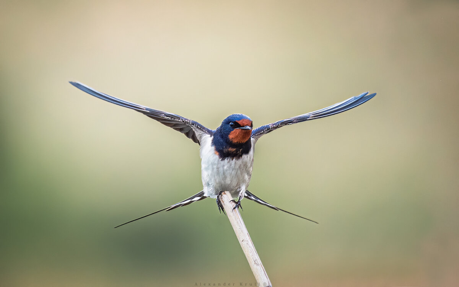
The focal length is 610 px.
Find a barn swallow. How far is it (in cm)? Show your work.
Pixel: (225, 146)
Opposite edges: (69, 82), (368, 100)
Size in the image = sqrt((368 - 69)^2 + (100 - 82)^2) = 300 px
Physical size ≈ 25.5 cm
Depth = focal length * physical size / size in the image = 610 * 25.5 / 300 = 51.9 cm
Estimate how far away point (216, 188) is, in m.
0.525
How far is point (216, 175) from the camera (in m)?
0.516
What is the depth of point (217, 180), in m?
0.518
